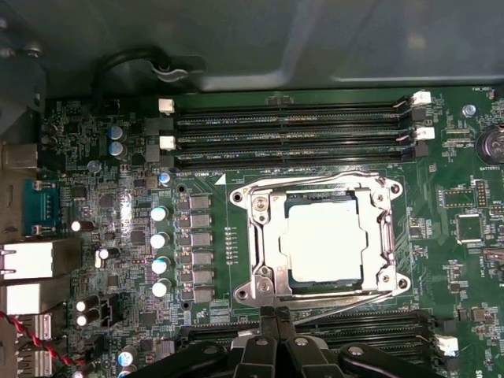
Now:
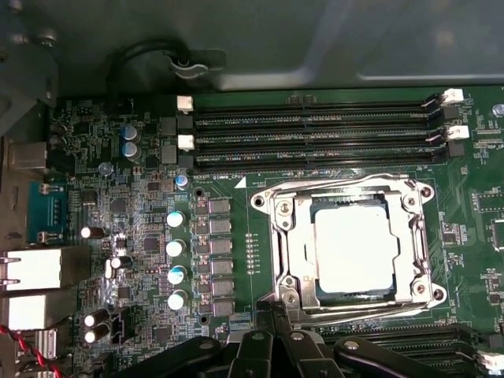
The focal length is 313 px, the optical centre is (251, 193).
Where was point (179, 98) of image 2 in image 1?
[160, 100]
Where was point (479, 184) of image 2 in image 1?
[446, 181]
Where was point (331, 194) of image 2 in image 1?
[304, 190]
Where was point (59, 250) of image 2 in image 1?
[51, 243]
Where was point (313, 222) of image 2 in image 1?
[287, 217]
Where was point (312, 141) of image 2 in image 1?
[288, 140]
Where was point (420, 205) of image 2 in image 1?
[388, 201]
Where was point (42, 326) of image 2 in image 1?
[37, 311]
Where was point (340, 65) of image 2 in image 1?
[314, 69]
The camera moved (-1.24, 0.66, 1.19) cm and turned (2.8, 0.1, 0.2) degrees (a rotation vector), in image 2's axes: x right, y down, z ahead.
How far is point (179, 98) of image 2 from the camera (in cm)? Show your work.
Same point in image 1: (160, 100)
Lens distortion: small
Corrected for the turn = (160, 100) rotated by (-2.8, -0.1, -0.2) degrees = (160, 117)
Parallax in x = 160 − 179 = -19 px
Pixels from centre = 160 − 251 = -91 px
Depth = (focal length × move right − pixels from centre × move ahead) ÷ parallax = (313 × (-1.24) − (-91) × 1.19) ÷ (-19) = (-388.12 − (-108.29)) ÷ (-19) = -279.83 ÷ (-19) = 14.7 cm
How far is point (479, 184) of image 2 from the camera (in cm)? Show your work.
Same point in image 1: (446, 181)
Lens distortion: small
Corrected for the turn = (446, 181) rotated by (-2.8, -0.1, -0.2) degrees = (445, 196)
Parallax in x = 445 − 479 = -34 px
Pixels from centre = 445 − 251 = 194 px
Depth = (focal length × move right − pixels from centre × move ahead) ÷ parallax = (313 × (-1.24) − 194 × 1.19) ÷ (-34) = (-388.12 − 230.86) ÷ (-34) = -618.98 ÷ (-34) = 18.2 cm
